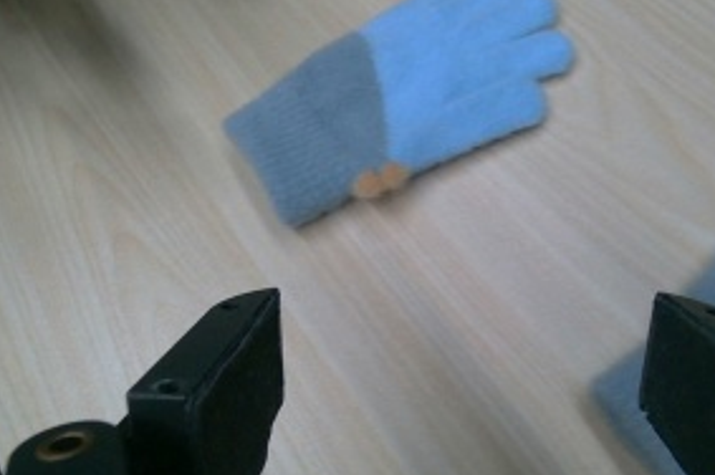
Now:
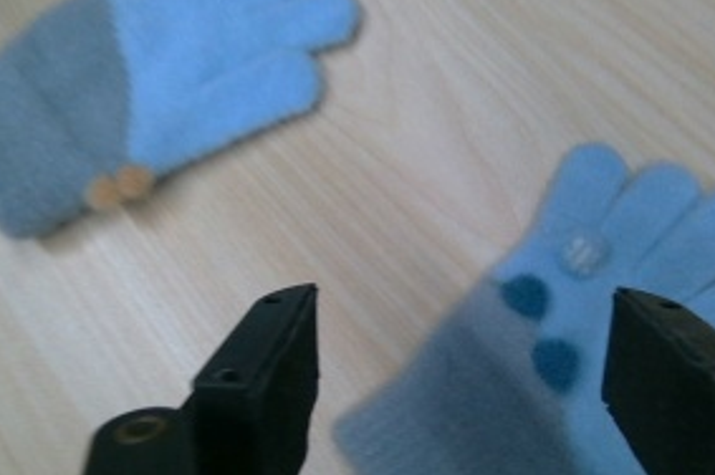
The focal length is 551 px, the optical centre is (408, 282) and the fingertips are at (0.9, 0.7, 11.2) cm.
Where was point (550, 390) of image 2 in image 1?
out of view
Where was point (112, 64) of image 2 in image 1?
[369, 88]
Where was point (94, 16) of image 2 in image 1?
[355, 52]
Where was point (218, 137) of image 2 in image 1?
[462, 143]
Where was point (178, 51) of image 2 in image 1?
[424, 78]
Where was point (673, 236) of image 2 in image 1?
out of view
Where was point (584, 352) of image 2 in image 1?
out of view
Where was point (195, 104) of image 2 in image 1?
[441, 118]
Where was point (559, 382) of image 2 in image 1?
out of view
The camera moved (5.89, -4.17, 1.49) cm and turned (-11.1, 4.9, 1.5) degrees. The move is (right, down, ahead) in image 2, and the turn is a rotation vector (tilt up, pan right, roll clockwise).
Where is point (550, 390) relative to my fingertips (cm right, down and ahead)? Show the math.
Same point in image 1: out of view, so can't triangulate
Depth: about 13.9 cm
Right of the camera = (x - centre x) * depth / focal length = (550 - 408) * 13.9 / 551 = 3.6 cm
Down from the camera = (y - centre y) * depth / focal length = (390 - 282) * 13.9 / 551 = 2.7 cm
From the fingertips = (right, down, depth) - fingertips = (3.6, 2.7, 13.9) - (0.9, 0.7, 11.2) = (2.7, 2.0, 2.7) cm
Between the fingers? no
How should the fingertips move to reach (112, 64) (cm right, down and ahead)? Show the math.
Same point in image 1: (369, 88)
Lens distortion: small
With the camera's turn undone = (369, 88) rotated by (11.1, -4.9, -1.5) degrees = (308, -44)
Shift in x = 308 - 112 = 196 px
Pixels from centre = 308 - 408 = -100 px
Depth = (focal length * move right - pixels from centre * move ahead) / shift = (551 * 5.89 - (-100) * 1.49) / 196 = (3245.39 - (-149)) / 196 = 3394.39 / 196 = 17.3 cm
Right of the camera = (x - centre x) * depth / focal length = (112 - 408) * 17.3 / 551 = -9.3 cm
Down from the camera = (y - centre y) * depth / focal length = (64 - 282) * 17.3 / 551 = -6.8 cm
From the fingertips = (right, down, depth) - fingertips = (-9.3, -6.8, 17.3) - (0.9, 0.7, 11.2) = (-10.2, -7.5, 6.1) cm
Between the fingers? no
